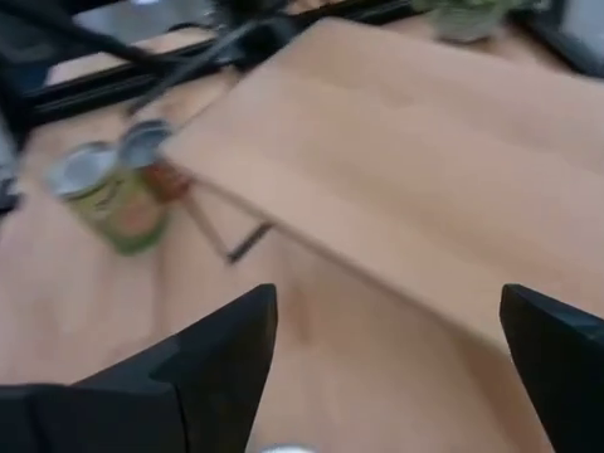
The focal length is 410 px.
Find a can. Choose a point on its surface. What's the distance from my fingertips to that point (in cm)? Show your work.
Where the fingertips would meet: at (397, 297), depth: about 10.9 cm
Can: at (101, 188), depth: about 35.7 cm
Ahead = object depth - fingertip depth = 35.7 - 10.9 = 24.8 cm
Right of the fingertips: about -23.6 cm
Down from the fingertips: about -5.4 cm
Total distance = sqrt(ahead^2 + right^2 + down^2) = sqrt(24.8^2 + (-23.6)^2 + (-5.4)^2) = 34.7 cm
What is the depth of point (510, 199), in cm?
21.7
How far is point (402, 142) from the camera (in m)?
0.255
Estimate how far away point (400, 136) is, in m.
0.258
